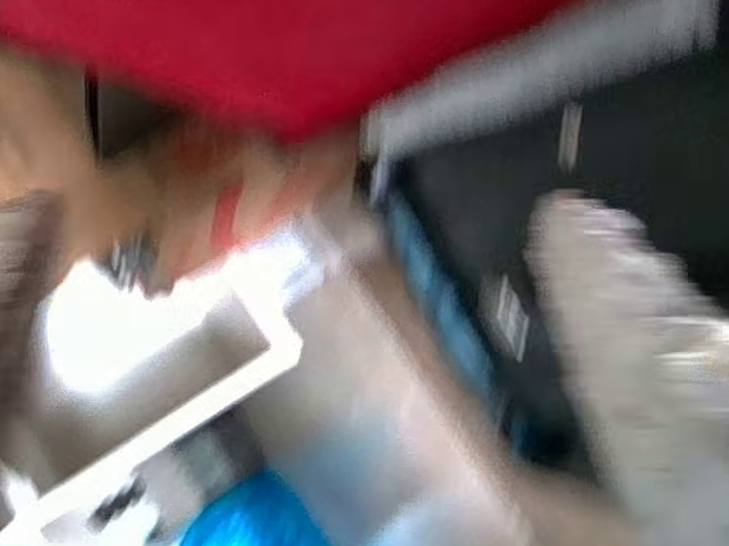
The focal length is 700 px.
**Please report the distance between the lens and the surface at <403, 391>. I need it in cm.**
91.3 cm

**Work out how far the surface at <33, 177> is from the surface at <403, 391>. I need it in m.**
0.558 m

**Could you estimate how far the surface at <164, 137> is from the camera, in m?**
0.515 m

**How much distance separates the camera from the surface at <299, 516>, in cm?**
180.4 cm

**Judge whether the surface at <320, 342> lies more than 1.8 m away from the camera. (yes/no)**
no

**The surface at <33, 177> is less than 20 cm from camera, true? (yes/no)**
no

